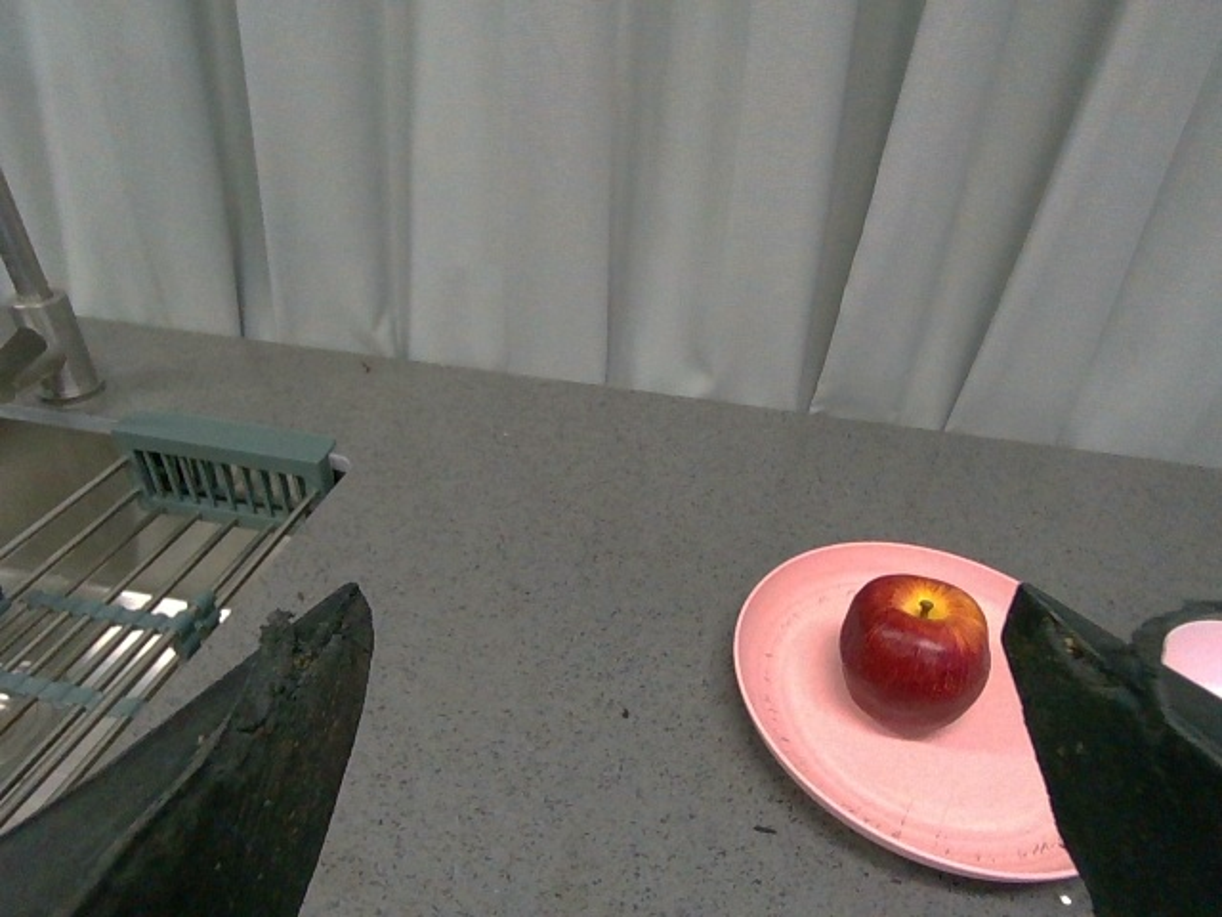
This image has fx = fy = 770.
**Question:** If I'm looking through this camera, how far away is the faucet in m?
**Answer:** Approximately 0.67 metres.

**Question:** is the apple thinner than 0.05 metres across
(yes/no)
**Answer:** no

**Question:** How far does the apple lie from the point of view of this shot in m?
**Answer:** It's about 0.39 metres away.

